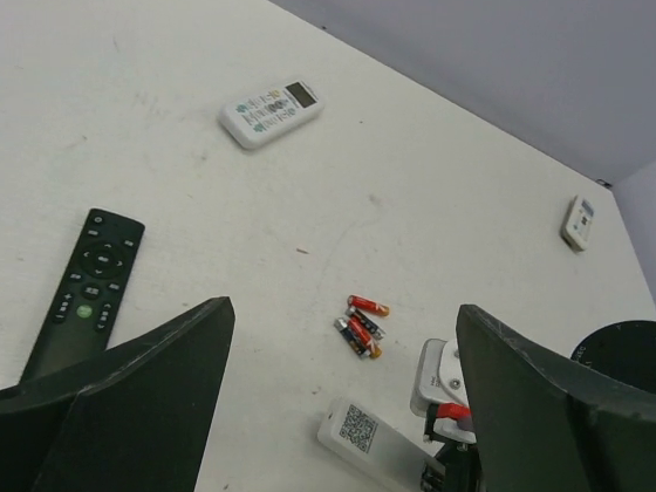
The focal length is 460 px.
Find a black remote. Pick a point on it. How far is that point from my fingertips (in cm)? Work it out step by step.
Where the fingertips would meet: at (342, 312), depth ≈ 14.9 cm
Black remote: at (75, 330), depth ≈ 29.0 cm
Forward = object depth - fingertip depth = 29.0 - 14.9 = 14.1 cm
Right of the fingertips ≈ -17.5 cm
Down from the fingertips ≈ 2.8 cm
Straight-line distance = √(forward² + right² + down²) = √(14.1² + (-17.5)² + 2.8²) = 22.6 cm
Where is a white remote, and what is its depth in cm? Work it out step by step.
Position in the image: (258, 118)
Opposite edges: (261, 91), (282, 134)
Apparent span = √((282 - 261)² + (134 - 91)²) = 48 px
Real span ≈ 5.0 cm
Depth = focal length · real span / apparent span = 460 · 5.0 / 48 = 47.9 cm
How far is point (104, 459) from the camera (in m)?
0.076
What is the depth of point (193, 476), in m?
0.119
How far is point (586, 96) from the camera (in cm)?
76.9
